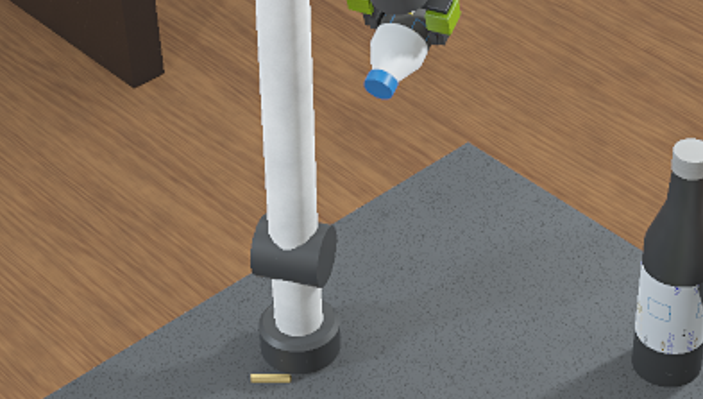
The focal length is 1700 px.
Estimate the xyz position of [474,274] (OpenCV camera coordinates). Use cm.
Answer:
(11.2, 6.8, 154.2)

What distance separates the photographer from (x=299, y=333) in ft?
4.714

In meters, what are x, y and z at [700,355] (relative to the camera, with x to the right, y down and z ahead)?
(0.293, 0.131, 1.417)

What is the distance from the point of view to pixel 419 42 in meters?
1.622

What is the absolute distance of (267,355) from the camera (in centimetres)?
145.1

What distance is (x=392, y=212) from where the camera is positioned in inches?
63.53

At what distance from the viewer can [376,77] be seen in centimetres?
160.7

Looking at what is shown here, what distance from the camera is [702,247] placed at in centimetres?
133.5

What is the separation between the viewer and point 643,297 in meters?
1.387

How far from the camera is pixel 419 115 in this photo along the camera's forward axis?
2952 millimetres
